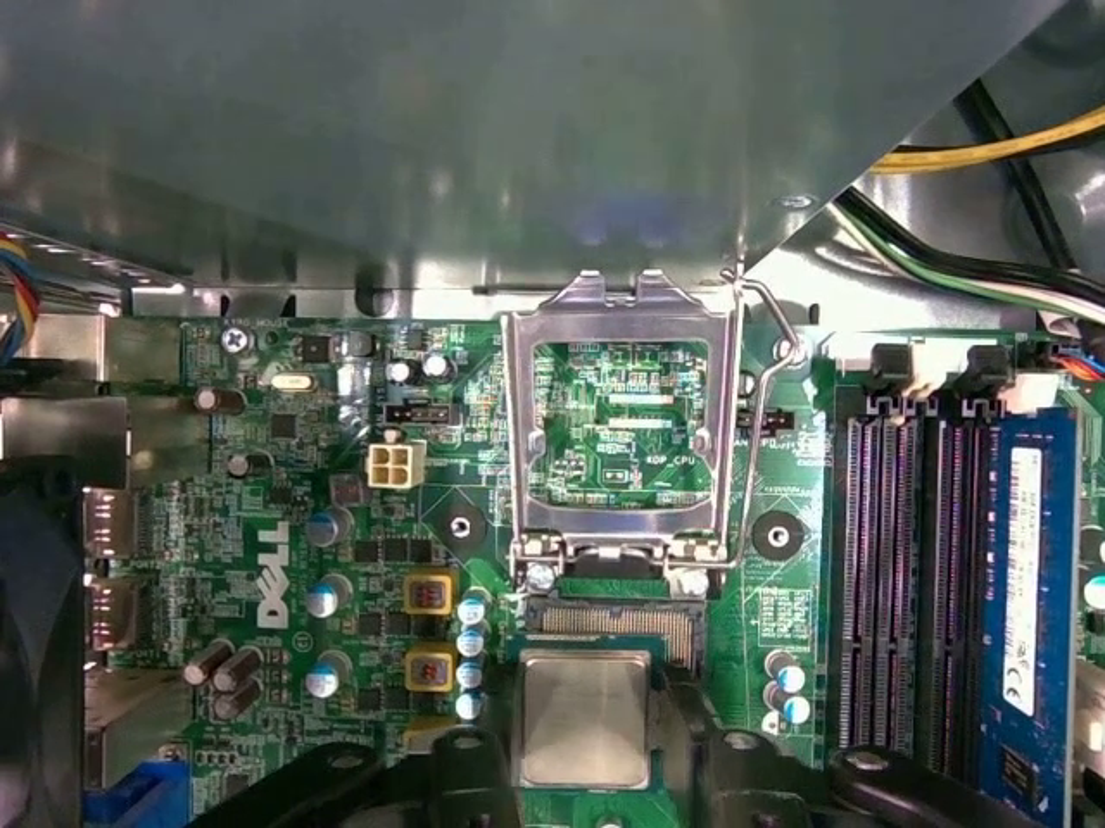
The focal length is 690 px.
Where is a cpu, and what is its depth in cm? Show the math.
Position in the image: (586, 715)
Endpoints: (584, 651), (584, 787)
Apparent size = 787 - 651 = 136 px
Actual size: about 3.2 cm
Distance from the camera = focal length * actual size / apparent size = 690 * 3.2 / 136 = 16.2 cm
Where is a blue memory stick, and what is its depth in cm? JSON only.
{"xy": [1031, 589], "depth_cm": 13.6}
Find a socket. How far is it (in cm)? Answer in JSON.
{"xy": [608, 618], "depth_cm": 16.1}
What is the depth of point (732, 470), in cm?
14.7
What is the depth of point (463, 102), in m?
0.066
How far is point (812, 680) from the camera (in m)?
0.162
